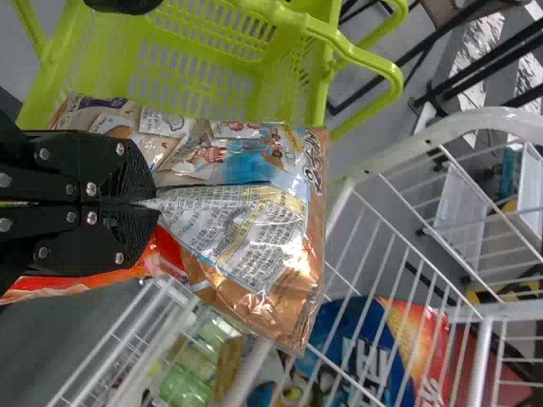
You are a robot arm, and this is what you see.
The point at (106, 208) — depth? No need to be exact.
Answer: 6 inches.
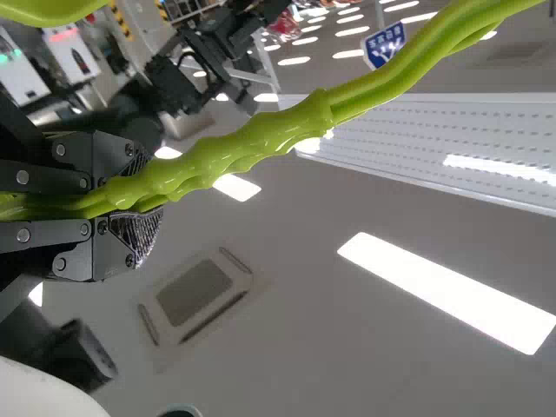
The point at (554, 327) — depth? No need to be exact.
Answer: 57 inches.
